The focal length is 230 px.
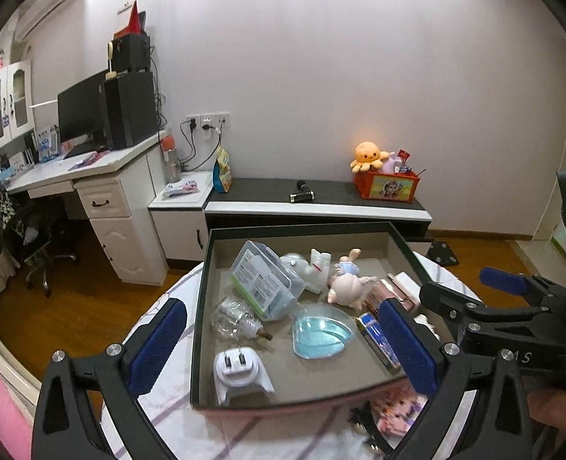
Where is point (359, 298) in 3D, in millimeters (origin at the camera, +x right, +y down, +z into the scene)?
(95, 85, 267)

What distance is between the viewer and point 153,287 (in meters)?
1.133

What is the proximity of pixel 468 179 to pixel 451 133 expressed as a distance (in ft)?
1.418

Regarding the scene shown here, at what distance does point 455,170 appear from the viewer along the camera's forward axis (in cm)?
128.0

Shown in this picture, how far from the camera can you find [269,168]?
1312 millimetres

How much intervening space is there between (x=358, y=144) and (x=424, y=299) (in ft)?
4.142

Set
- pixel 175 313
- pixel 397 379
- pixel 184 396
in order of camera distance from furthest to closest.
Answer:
pixel 184 396 → pixel 397 379 → pixel 175 313

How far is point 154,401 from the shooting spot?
164 mm

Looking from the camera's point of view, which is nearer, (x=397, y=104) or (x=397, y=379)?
(x=397, y=379)

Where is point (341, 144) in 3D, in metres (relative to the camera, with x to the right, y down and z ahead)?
(0.330, -0.486, 1.228)

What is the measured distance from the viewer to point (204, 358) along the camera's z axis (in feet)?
0.629

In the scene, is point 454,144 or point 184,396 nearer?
point 184,396

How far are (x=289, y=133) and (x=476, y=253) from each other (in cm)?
176.6

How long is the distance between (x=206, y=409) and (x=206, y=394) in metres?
0.032

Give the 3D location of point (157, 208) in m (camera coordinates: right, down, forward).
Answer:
(-0.607, -0.105, 1.006)

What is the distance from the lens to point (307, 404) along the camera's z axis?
143 millimetres

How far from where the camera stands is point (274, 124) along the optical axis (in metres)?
1.164

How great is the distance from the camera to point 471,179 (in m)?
1.306

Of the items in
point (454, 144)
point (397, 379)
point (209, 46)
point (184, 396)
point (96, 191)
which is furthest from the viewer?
point (454, 144)

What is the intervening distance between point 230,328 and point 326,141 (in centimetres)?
118.5

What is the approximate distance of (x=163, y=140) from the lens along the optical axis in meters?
1.060

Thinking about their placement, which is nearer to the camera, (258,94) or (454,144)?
(258,94)

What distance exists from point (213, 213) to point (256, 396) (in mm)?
939
